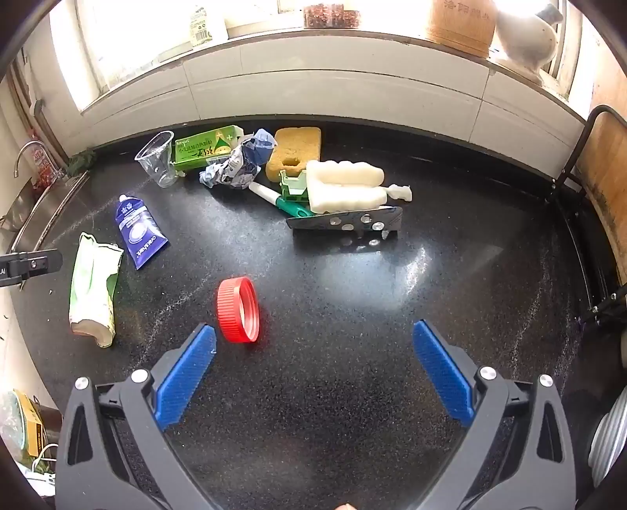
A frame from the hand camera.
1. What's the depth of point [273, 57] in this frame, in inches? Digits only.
9.6
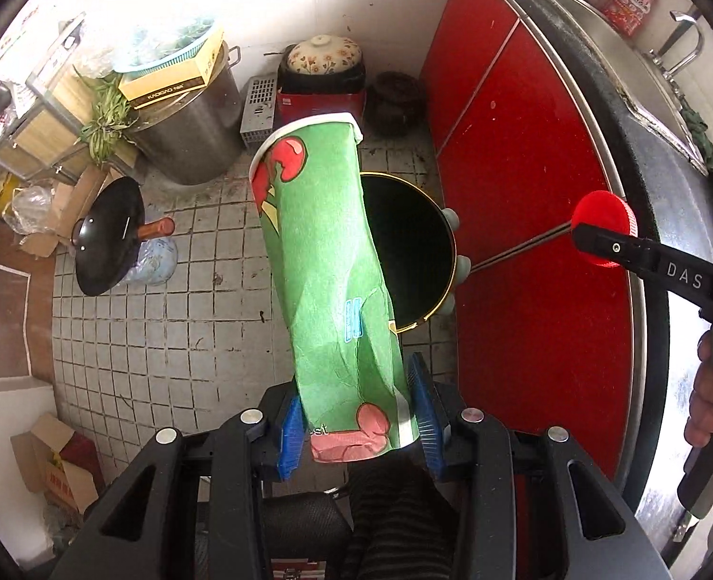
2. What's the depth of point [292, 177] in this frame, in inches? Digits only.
3.7
